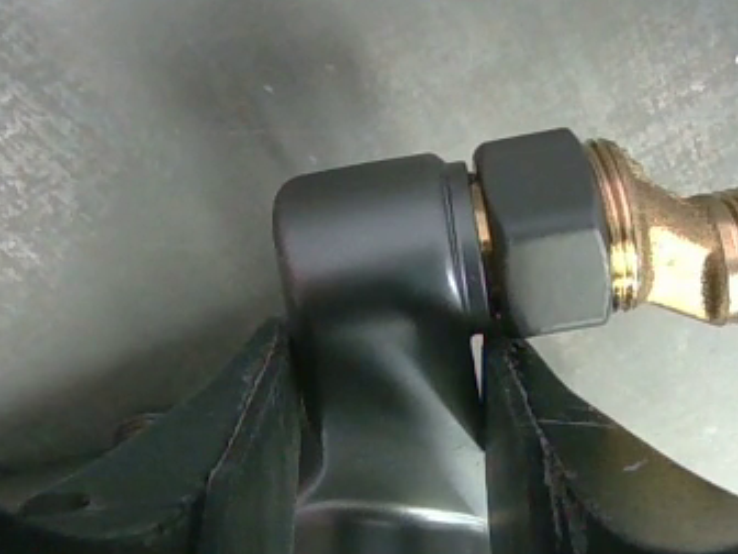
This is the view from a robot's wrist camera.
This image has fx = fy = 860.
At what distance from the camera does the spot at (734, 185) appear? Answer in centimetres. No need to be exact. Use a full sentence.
Measured from the camera, the spot at (734, 185) is 22 centimetres away.

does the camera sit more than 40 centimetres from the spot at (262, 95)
no

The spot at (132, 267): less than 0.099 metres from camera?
no

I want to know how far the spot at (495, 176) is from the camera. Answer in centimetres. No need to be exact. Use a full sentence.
The depth of the spot at (495, 176) is 12 centimetres.

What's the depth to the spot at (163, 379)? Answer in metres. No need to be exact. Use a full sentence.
The spot at (163, 379) has a depth from the camera of 0.20 metres.

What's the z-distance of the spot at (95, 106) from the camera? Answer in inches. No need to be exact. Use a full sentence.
The camera sees the spot at (95, 106) at a depth of 6 inches.

